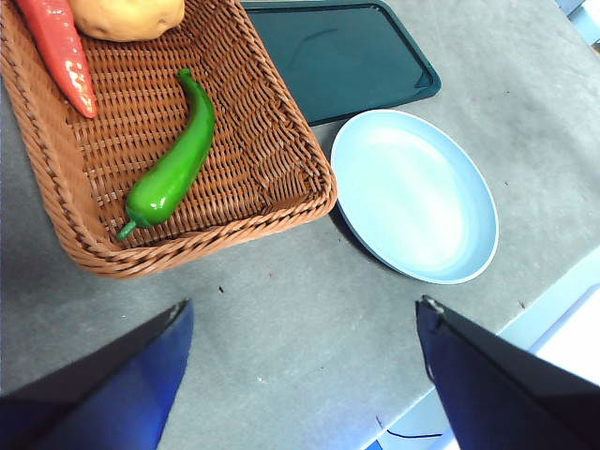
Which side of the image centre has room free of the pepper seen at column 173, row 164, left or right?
right
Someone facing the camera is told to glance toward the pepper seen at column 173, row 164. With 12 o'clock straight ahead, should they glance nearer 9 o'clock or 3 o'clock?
3 o'clock
